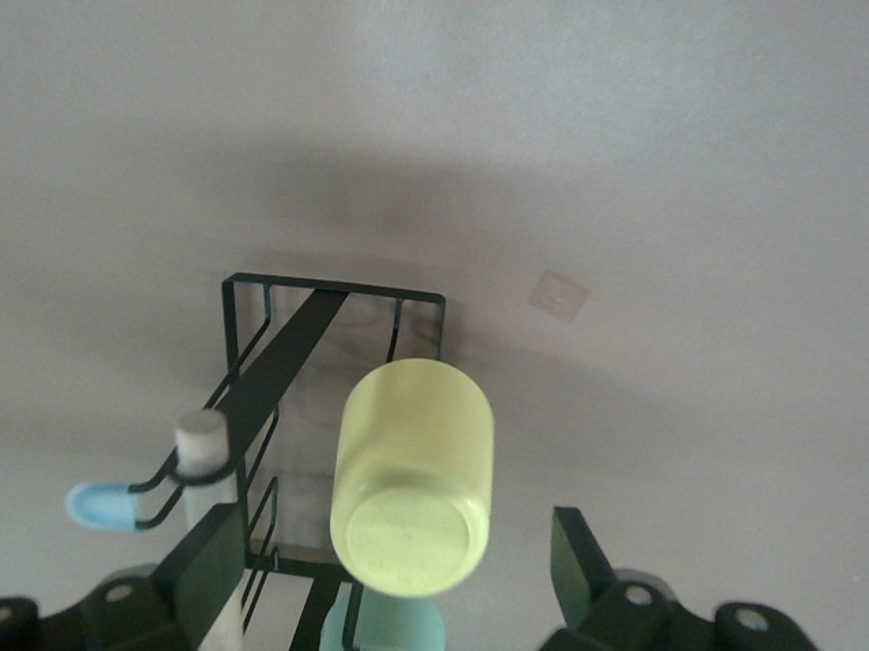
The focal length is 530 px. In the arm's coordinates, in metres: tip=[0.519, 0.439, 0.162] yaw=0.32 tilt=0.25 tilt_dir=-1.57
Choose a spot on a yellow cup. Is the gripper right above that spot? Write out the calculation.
Yellow cup: pixel (416, 480)
Going straight down, the gripper lands at: (411, 476)
Error right in the picture ≈ 0.002 m
Error up in the picture ≈ -0.001 m
Picture right, in the arm's axes = (cos(yaw), sin(yaw)) = (cos(0.32), sin(0.32)) = (0.949, 0.315)
Picture up, in the arm's axes = (-sin(yaw), cos(yaw)) = (-0.315, 0.949)
Move = error right × picture right + error up × picture up = 0.002 × (0.949, 0.315) + (-0.001) × (-0.315, 0.949) = (0.002, 0.000) m
New position = tip + move = (0.519, 0.439) + (0.002, 0.000) = (0.521, 0.439) m
Length of the move = √(0.002² + 0.000²) = 0.002 m
Lined up (within 0.02 m)? 0.002 < 0.02, so yes
